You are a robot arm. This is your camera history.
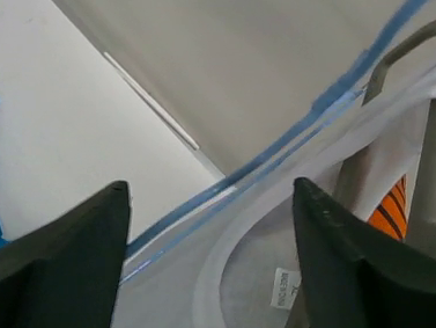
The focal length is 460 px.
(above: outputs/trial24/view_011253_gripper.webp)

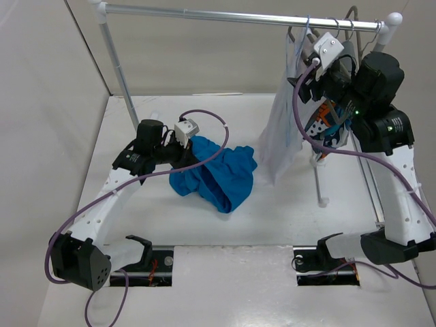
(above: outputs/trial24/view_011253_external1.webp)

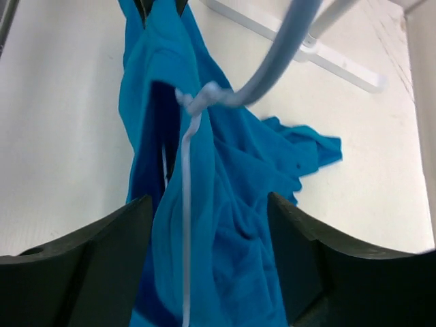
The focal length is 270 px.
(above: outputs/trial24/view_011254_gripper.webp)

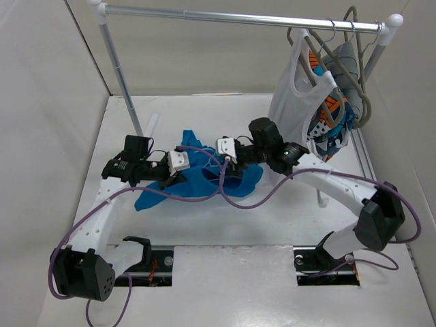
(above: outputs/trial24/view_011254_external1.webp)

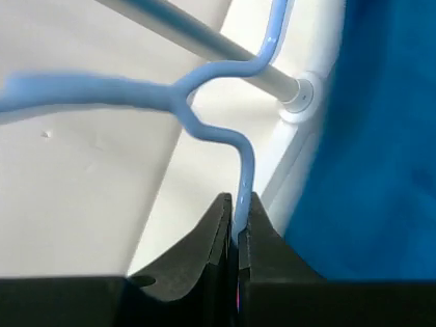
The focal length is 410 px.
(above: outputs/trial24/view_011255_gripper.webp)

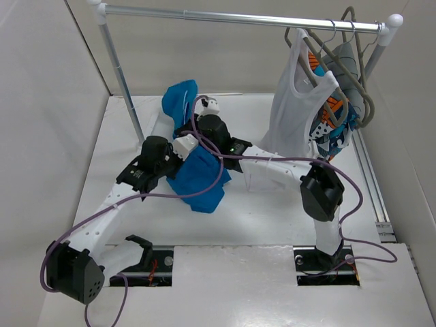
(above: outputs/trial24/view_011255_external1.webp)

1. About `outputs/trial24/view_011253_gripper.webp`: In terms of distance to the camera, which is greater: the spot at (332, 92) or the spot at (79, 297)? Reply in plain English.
When the spot at (332, 92) and the spot at (79, 297) are compared by camera distance, the farther is the spot at (332, 92).
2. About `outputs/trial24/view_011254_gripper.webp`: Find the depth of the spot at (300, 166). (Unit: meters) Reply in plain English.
The z-distance from the camera to the spot at (300, 166) is 0.373 meters.
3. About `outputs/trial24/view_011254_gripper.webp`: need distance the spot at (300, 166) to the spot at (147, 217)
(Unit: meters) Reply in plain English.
Between the spot at (300, 166) and the spot at (147, 217), the distance is 0.280 meters.
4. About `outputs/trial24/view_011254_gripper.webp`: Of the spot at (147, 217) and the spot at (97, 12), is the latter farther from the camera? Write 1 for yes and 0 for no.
1
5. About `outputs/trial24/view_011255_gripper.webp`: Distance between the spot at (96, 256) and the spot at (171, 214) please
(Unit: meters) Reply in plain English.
The spot at (171, 214) lies at a distance from the spot at (96, 256) of about 0.125 meters.
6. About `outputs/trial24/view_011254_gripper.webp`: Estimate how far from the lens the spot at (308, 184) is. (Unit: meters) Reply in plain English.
As far as I can tell, the spot at (308, 184) is 0.418 meters from the camera.
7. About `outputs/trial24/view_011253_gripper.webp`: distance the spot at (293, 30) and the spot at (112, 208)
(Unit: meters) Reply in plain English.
The spot at (293, 30) and the spot at (112, 208) are 0.518 meters apart.
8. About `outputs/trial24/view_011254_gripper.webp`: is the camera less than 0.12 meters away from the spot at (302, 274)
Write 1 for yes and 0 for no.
1
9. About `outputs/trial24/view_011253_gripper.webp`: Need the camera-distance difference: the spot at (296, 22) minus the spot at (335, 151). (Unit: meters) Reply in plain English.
Depth-wise, the spot at (296, 22) exceeds the spot at (335, 151) by 0.370 meters.
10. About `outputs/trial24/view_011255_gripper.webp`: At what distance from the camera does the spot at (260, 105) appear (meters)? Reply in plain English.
Measured from the camera, the spot at (260, 105) is 0.480 meters away.
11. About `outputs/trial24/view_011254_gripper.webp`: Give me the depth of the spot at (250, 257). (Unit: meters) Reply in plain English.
The estimated depth of the spot at (250, 257) from the camera is 0.296 meters.
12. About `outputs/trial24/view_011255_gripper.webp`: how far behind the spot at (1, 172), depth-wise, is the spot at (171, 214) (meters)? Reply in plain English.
The extra depth of the spot at (171, 214) over the spot at (1, 172) is 0.073 meters.
